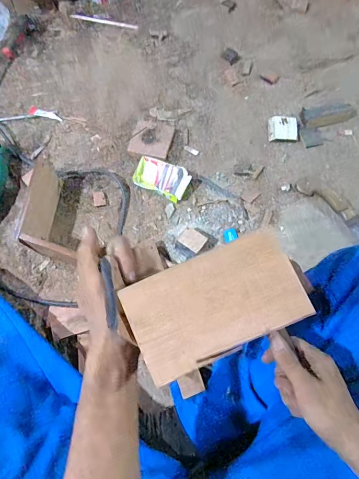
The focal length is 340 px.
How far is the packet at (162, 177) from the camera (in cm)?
62.9
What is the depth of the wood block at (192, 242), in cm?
58.8
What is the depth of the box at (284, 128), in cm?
67.3
